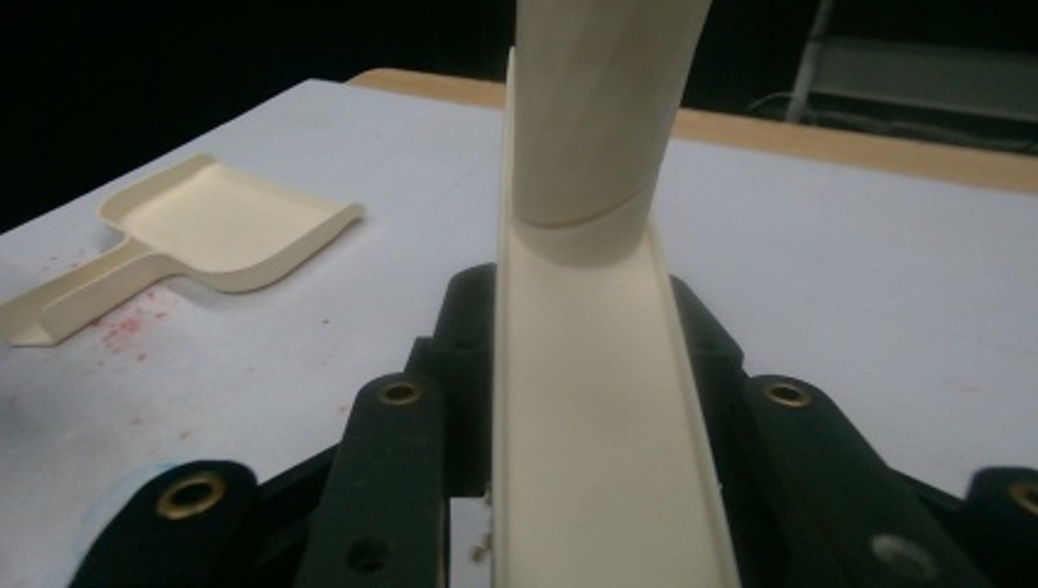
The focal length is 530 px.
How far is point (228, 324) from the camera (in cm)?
29.4
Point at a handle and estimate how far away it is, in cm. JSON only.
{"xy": [52, 312], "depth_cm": 28.5}
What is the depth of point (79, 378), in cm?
27.2
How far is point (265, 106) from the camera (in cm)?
52.4
